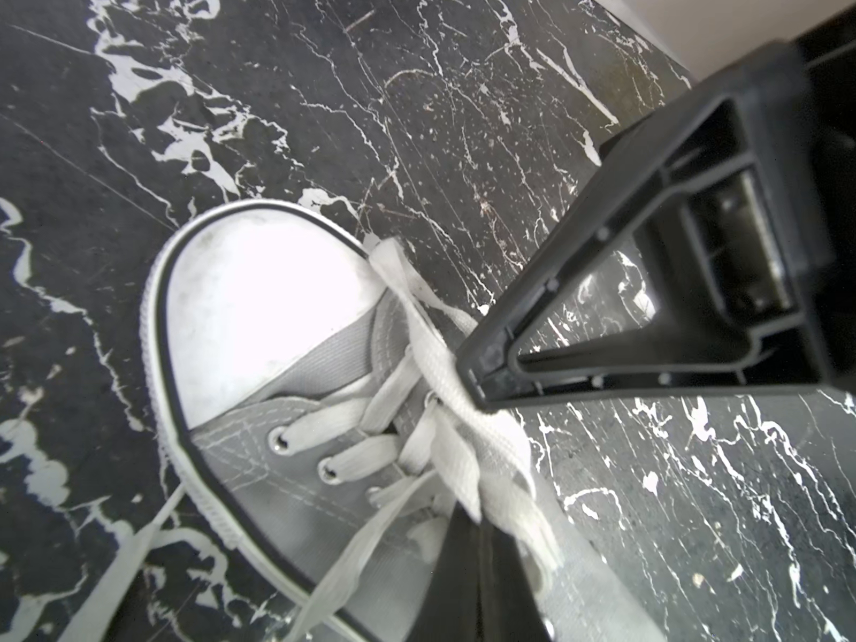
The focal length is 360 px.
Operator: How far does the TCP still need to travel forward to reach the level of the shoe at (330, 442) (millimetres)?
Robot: Estimated 16mm.
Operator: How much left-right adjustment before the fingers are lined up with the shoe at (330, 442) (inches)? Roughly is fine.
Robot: Roughly 2in to the left for the shoe at (330, 442).
